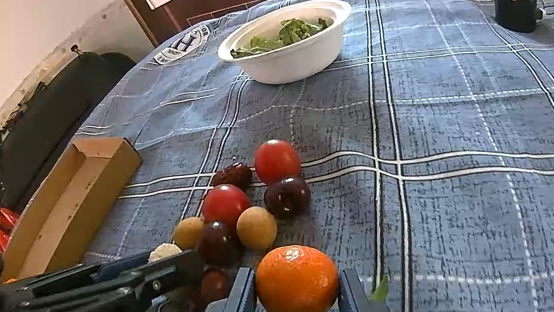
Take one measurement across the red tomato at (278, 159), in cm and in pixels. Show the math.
Real size: about 3.0 cm
Endpoints: (255, 166), (297, 154)
Size in the image = sqrt((297 - 255)^2 + (166 - 154)^2) = 44 px
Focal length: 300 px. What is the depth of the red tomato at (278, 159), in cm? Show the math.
Depth = focal length * real size / size in the image = 300 * 3.0 / 44 = 20.5 cm
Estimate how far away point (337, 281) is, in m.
0.114
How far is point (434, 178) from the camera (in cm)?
17.5
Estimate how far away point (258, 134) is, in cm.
26.0
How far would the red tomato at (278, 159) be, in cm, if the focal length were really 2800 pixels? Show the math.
Depth = focal length * real size / size in the image = 2800 * 3.0 / 44 = 190.9 cm
